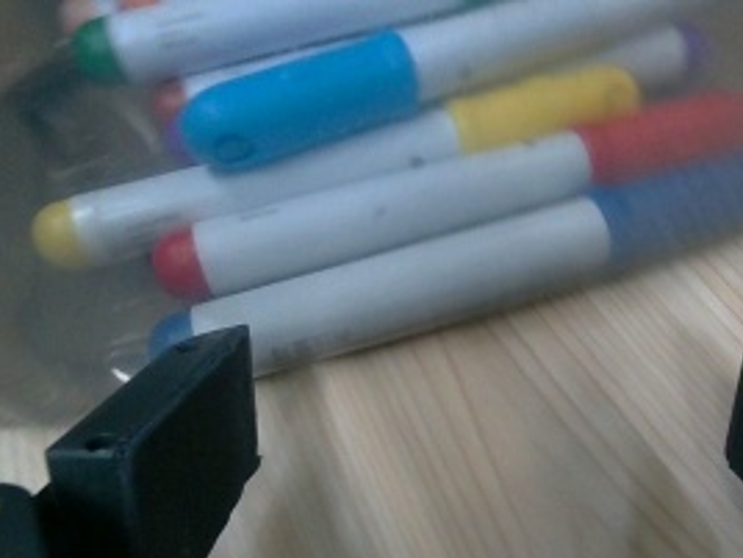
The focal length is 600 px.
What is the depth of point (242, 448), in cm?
8.6
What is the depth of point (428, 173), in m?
0.124
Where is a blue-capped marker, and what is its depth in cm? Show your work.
Pixel: (475, 270)
Opposite edges: (463, 231), (486, 308)
Apparent size = sqrt((486 - 463)**2 + (308 - 231)**2) = 80 px
Physical size ~ 1.7 cm
Distance from the camera = focal length * physical size / apparent size = 600 * 1.7 / 80 = 12.8 cm
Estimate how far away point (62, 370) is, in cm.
11.0
